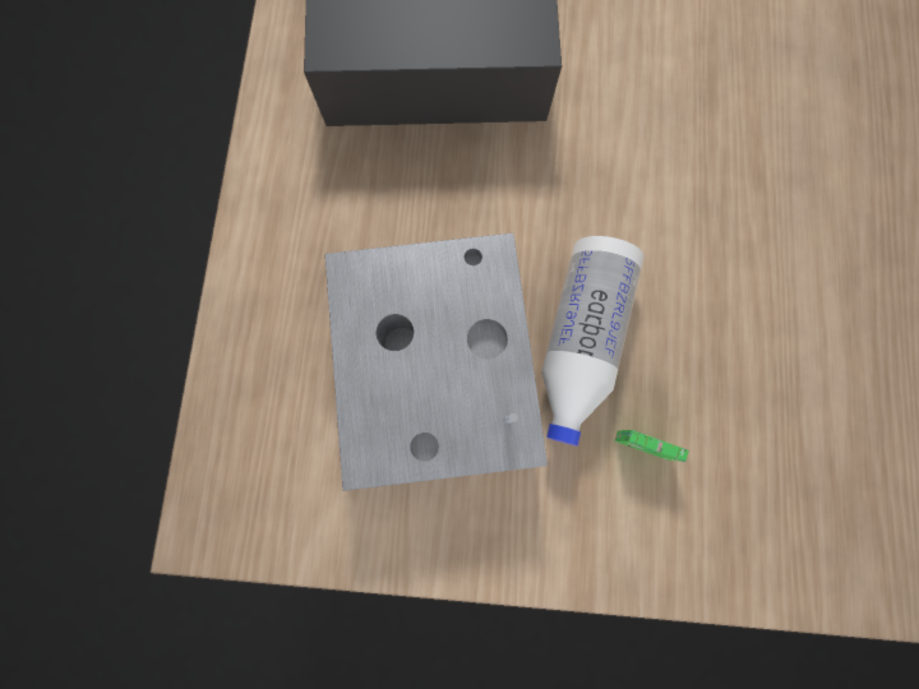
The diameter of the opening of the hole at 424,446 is 25 millimeters.
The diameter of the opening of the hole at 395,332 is 34 millimeters.
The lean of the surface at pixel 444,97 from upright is 0°.
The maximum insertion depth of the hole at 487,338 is 15 millimeters.
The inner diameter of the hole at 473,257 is 17 millimeters.
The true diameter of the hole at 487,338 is 37 millimeters.
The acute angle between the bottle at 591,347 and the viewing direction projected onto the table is 14°.
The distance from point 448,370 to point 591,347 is 131 millimeters.
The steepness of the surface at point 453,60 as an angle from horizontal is 0°.
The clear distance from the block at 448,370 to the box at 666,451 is 83 millimeters.
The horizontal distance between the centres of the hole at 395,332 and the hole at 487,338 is 83 millimeters.
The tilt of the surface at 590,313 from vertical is 74°.
